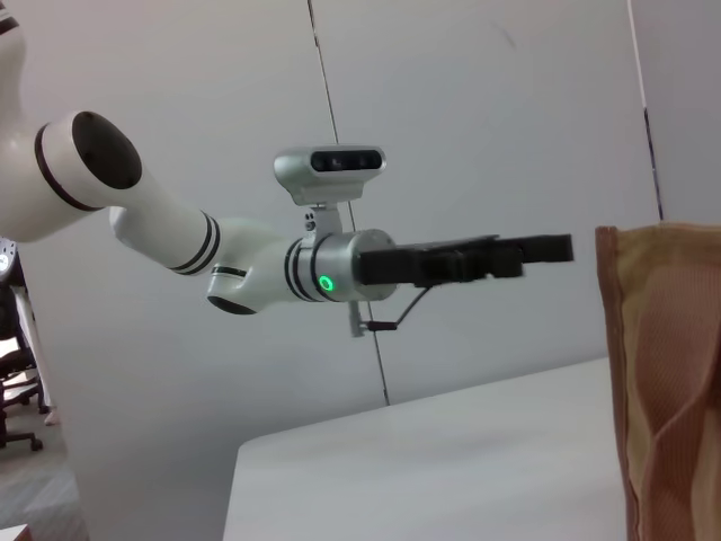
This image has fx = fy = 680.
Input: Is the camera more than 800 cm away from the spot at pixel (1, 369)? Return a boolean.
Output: false
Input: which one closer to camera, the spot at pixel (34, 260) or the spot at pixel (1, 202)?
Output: the spot at pixel (1, 202)
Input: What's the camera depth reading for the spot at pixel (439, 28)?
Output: 82.2 cm
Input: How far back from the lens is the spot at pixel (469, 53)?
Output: 82.9 cm
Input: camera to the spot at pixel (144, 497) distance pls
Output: 84.0 cm
